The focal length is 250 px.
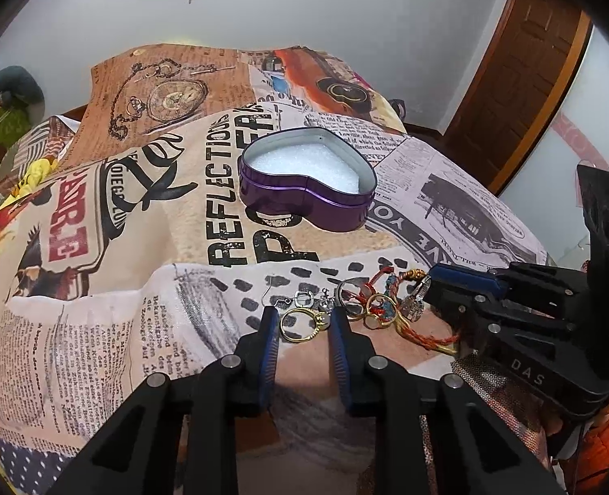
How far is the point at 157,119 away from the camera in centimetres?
36.5

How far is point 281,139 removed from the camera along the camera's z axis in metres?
0.20

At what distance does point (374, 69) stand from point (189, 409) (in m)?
1.81

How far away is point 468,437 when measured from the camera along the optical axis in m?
0.04

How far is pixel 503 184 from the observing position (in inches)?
34.99

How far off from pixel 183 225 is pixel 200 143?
0.351 ft

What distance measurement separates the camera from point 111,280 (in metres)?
0.13

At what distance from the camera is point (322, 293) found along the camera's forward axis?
138 millimetres

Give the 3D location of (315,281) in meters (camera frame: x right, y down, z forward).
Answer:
(0.006, 0.020, 0.143)

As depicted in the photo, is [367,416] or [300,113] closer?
[367,416]

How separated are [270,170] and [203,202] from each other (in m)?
0.05

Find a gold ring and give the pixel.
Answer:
(303, 324)

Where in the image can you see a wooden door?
(521,83)

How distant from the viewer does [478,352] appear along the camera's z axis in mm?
92

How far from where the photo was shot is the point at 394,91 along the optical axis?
4.857 ft

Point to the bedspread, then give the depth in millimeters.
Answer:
[102,315], 106 millimeters

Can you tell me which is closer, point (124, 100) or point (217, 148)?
point (217, 148)

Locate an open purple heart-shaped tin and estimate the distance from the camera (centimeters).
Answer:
[307,181], 16.1 centimeters

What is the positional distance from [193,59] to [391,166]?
0.52 m

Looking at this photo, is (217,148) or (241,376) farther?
(217,148)

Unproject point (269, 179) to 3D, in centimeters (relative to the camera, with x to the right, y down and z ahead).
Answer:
(-2.3, -4.5, 16.0)
